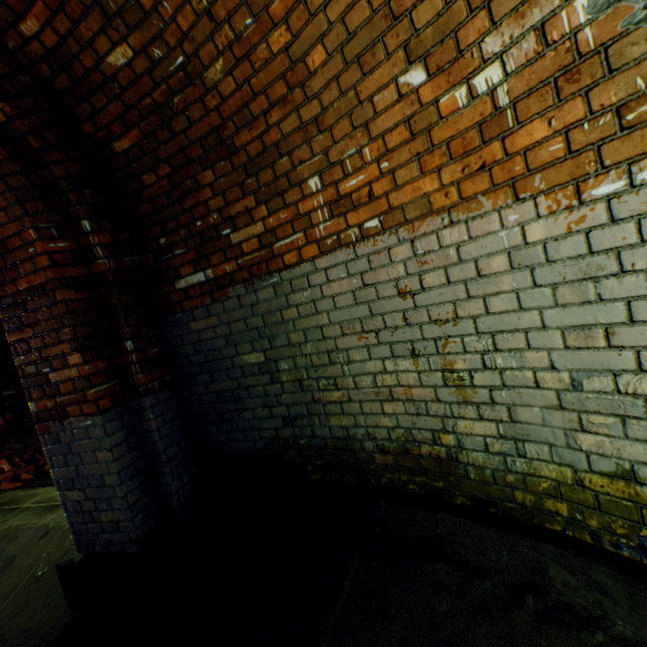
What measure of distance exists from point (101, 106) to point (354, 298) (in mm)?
2287

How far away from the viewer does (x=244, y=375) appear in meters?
2.68

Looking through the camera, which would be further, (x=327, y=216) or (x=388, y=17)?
(x=327, y=216)

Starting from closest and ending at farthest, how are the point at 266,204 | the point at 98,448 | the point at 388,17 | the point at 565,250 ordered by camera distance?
the point at 565,250, the point at 388,17, the point at 266,204, the point at 98,448

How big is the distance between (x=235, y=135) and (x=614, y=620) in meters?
3.19

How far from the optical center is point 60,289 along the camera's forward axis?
7.53ft

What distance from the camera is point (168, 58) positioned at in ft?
6.66

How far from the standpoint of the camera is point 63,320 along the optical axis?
2324 millimetres

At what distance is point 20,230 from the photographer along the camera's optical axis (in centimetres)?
221

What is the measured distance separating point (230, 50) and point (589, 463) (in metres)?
2.81

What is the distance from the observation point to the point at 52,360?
7.89 feet

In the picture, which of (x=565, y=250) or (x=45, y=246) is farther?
(x=45, y=246)

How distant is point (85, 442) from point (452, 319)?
2.72m

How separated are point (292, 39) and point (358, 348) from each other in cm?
177

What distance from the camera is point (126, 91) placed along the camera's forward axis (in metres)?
2.22

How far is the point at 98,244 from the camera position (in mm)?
2469

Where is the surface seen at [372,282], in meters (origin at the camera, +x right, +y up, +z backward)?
(0.30, 0.25, -1.96)

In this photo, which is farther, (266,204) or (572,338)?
(266,204)

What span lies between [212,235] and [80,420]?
5.58 feet

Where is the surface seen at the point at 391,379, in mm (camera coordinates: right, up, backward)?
(430, -353, -2037)

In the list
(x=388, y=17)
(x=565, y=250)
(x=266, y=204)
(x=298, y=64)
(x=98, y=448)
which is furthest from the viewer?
(x=98, y=448)

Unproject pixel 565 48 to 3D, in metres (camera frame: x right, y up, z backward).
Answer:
(0.83, 0.94, -1.10)

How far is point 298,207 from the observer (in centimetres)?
211
